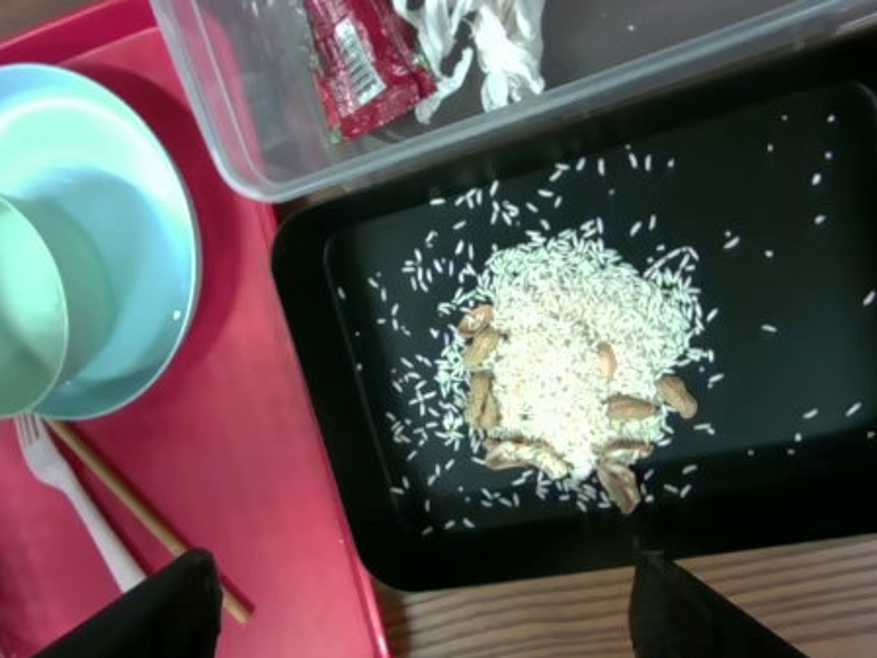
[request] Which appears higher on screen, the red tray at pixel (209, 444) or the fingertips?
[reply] The red tray at pixel (209, 444).
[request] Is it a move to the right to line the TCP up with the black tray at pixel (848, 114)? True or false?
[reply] True.
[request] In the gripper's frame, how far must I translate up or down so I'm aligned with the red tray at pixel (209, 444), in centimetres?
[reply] 12.5 cm down.
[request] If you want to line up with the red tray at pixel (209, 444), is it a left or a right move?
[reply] Left.
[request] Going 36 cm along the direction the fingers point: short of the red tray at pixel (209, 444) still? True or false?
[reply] False.
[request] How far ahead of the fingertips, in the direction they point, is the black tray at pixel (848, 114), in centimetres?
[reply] 20.1 cm.
